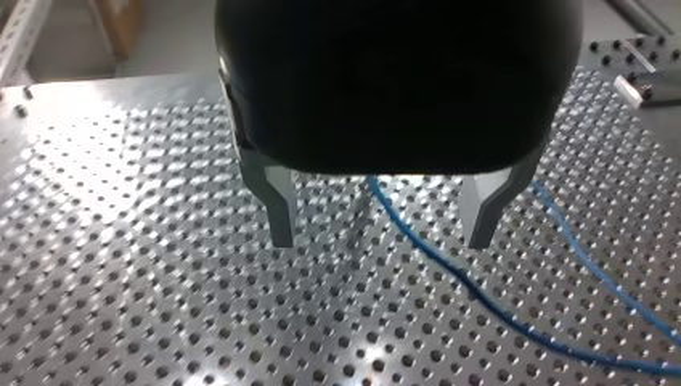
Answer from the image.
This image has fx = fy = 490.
Judging from the image, how far is point x=365, y=256 from point x=381, y=351 in cm? Roughly is fine.
=> 8 centimeters
Judging from the image, how far is point x=84, y=253 from point x=636, y=174 in cm? Roughly is fine.
=> 48 centimeters
Judging from the image, how far is point x=391, y=287 from point x=196, y=274 in cm? Roughly is fine.
=> 15 centimeters
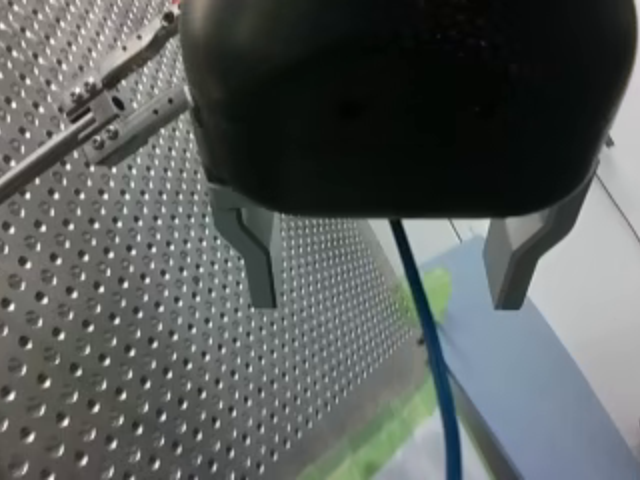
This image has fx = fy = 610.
Judging from the image, how far is point x=117, y=399 from point x=579, y=443 in cm? Roughly is fine.
=> 93 centimeters
Judging from the image, how far is point x=119, y=385 from point x=313, y=425 in cm? Roughly is fine.
=> 19 centimeters
Judging from the image, how far is point x=33, y=385 from point x=55, y=293 in cm? Roughly is fine.
=> 5 centimeters
